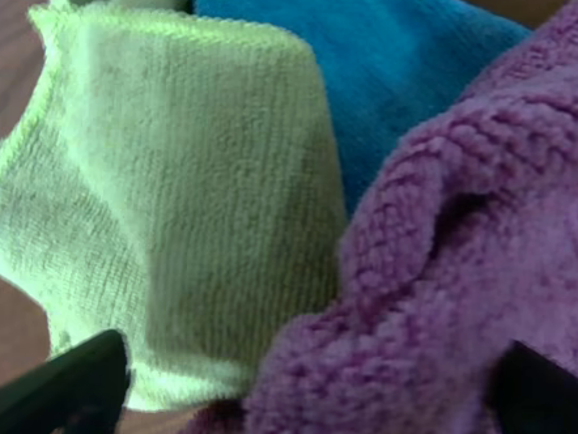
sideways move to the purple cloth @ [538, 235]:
Right 4cm
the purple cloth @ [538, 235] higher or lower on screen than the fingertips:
Higher
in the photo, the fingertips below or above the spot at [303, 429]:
Above
